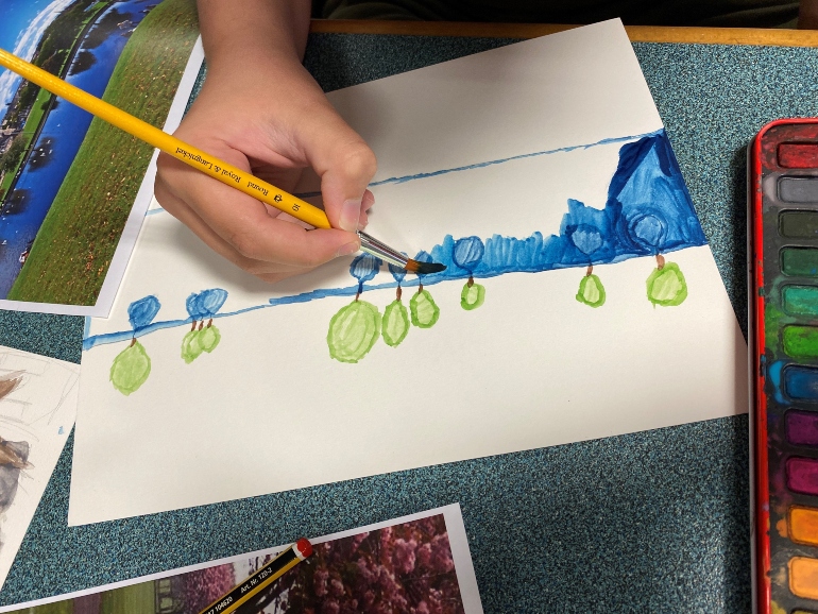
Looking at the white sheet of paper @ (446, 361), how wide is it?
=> 17 centimeters.
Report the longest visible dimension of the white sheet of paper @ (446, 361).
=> 30 centimeters.
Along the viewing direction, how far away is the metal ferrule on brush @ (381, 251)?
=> 37 centimeters.
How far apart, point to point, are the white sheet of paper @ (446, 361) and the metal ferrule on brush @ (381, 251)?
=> 6 centimeters.
